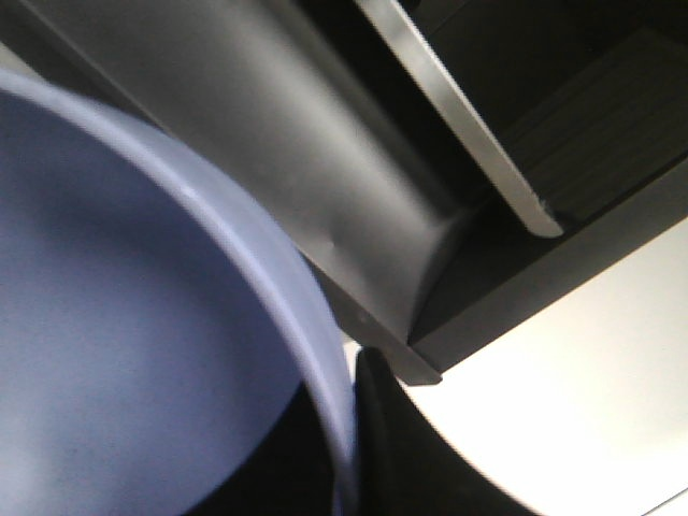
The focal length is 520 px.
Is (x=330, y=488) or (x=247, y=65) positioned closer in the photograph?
(x=330, y=488)

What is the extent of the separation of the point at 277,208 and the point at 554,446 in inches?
16.59

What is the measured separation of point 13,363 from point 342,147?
0.198 metres

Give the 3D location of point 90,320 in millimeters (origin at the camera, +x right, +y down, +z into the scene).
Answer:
(-72, 21, 148)

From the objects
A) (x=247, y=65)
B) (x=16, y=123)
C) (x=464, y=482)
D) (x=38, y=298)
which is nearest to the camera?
(x=464, y=482)

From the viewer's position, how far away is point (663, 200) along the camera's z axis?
25.3 cm

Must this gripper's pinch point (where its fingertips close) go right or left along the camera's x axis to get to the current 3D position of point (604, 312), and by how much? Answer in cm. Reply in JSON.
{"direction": "right", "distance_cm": 21.6}

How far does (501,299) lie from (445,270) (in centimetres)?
5.9

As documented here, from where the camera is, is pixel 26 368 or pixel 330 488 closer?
pixel 330 488

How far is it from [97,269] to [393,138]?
206 mm

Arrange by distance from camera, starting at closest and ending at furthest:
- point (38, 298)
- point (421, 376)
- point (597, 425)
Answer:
point (38, 298)
point (421, 376)
point (597, 425)

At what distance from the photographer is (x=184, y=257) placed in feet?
0.446

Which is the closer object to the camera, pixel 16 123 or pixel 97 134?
pixel 97 134

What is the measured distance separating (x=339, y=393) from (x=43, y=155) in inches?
3.41

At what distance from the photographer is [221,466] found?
0.462 feet

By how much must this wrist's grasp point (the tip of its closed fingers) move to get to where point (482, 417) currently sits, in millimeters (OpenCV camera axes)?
(124, 127, 376)

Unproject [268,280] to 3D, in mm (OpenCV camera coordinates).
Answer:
(-13, 5, 83)

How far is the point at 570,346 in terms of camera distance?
463 millimetres

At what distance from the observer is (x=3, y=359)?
0.484ft

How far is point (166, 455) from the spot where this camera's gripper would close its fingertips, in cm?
6.3

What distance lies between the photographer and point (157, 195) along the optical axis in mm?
122

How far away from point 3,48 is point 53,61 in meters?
0.077

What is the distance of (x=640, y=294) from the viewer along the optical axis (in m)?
0.444

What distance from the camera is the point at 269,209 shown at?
280 mm

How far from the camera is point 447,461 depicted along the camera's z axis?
7.2 cm

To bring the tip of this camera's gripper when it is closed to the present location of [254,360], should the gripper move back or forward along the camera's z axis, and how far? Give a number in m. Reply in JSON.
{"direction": "forward", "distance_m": 0.020}

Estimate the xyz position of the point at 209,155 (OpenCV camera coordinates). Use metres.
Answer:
(-0.068, -0.045, 0.259)
